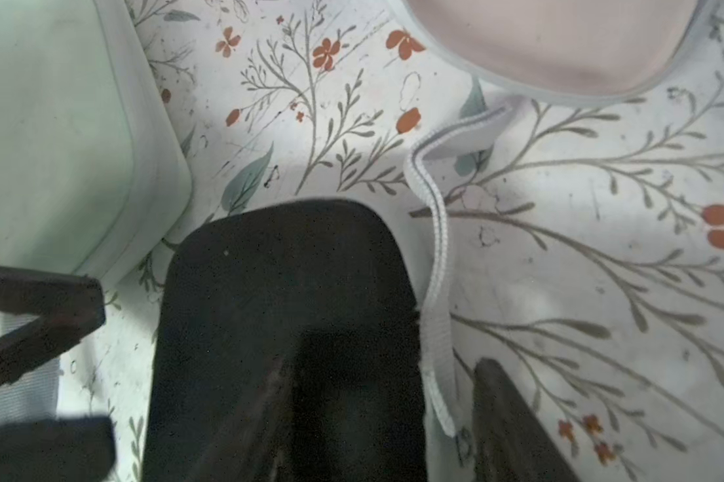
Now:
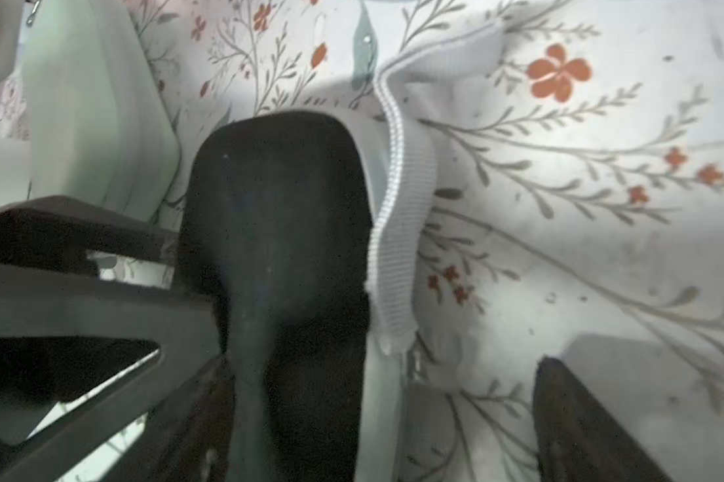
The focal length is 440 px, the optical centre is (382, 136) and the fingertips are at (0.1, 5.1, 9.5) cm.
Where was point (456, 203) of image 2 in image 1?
[600, 342]
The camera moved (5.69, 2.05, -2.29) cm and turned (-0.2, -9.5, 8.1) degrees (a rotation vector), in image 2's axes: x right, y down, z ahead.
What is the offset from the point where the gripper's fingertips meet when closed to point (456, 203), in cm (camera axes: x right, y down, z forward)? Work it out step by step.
In image 1: (600, 342)
Lens distortion: small
Corrected for the turn = (600, 342) rotated by (0.2, 9.5, -8.1) degrees = (731, 321)
Shift in x = 731 - 456 = 275 px
Pixels from centre = 731 - 382 = 349 px
Depth = (focal length × move right - pixels from centre × move ahead) / shift = (440 × 5.69 - 349 × (-2.29)) / 275 = (2503.6 - (-799.21)) / 275 = 3302.81 / 275 = 12.0 cm
Right of the camera = (x - centre x) × depth / focal length = (456 - 382) × 12.0 / 440 = 2.0 cm
Down from the camera = (y - centre y) × depth / focal length = (203 - 136) × 12.0 / 440 = 1.8 cm
Offset = (right, down, depth) - fingertips = (2.0, 1.8, 12.0) - (0.1, 5.1, 9.5) = (1.9, -3.3, 2.5) cm
Would closing now pinch that exact spot? no
